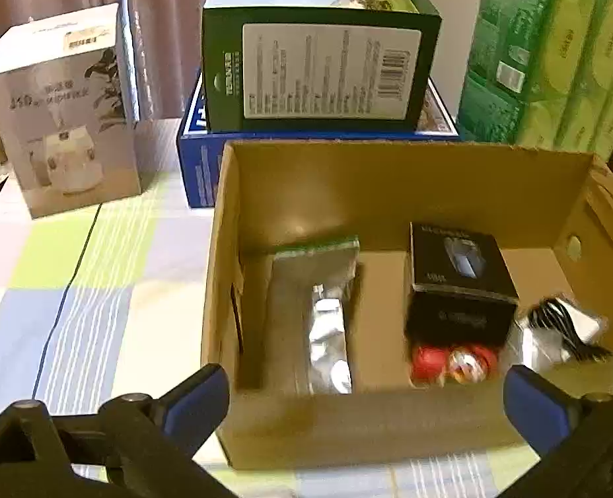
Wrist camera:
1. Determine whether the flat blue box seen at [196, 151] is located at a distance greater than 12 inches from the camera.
Yes
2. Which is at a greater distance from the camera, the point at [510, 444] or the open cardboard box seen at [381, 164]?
That's the open cardboard box seen at [381, 164].
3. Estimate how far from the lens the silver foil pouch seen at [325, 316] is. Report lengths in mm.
About 352 millimeters from the camera.
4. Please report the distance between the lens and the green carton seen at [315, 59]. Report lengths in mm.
397 millimeters from the camera.
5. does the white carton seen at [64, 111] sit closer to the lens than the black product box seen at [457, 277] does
No
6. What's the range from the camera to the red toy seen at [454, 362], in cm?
That's 33.7 centimeters.
